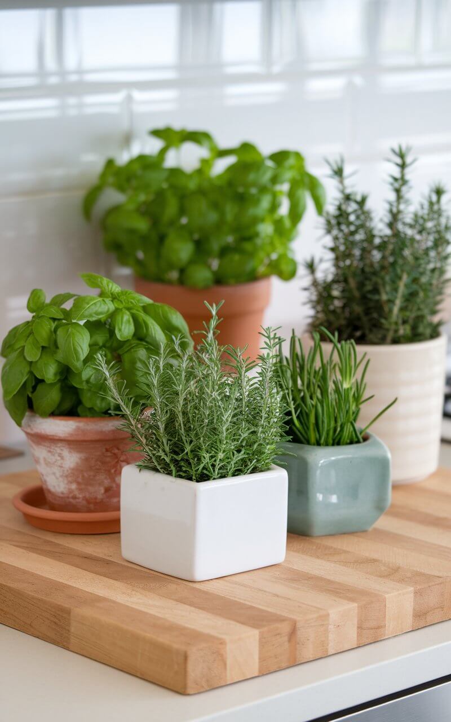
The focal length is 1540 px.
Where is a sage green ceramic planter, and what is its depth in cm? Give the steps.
Pixel: (337, 487)
Opposite edges: (288, 502), (389, 470)
Apparent size = sqrt((389 - 288)^2 + (502 - 470)^2) = 106 px
Physical size ≈ 8.5 cm
Distance = focal length * physical size / apparent size = 1540 * 8.5 / 106 = 123.5 cm
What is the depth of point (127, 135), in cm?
166.3
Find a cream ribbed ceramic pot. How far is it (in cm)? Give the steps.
Pixel: (410, 405)
Opposite edges: (401, 344), (414, 480)
Apparent size = sqrt((414 - 401)^2 + (480 - 344)^2) = 137 px
Physical size ≈ 12.3 cm
Distance = focal length * physical size / apparent size = 1540 * 12.3 / 137 = 138.3 cm
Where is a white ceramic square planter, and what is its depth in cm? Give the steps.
Pixel: (203, 523)
Opposite edges: (120, 523), (285, 523)
Apparent size = 285 - 120 = 165 px
Physical size ≈ 12.3 cm
Distance = focal length * physical size / apparent size = 1540 * 12.3 / 165 = 114.8 cm
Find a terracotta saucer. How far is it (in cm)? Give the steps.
Pixel: (63, 518)
Opposite edges: (12, 502), (119, 530)
Apparent size = sqrt((119 - 12)^2 + (530 - 502)^2) = 111 px
Physical size ≈ 8.9 cm
Distance = focal length * physical size / apparent size = 1540 * 8.9 / 111 = 123.5 cm
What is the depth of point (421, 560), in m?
1.193
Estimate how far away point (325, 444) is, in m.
1.254
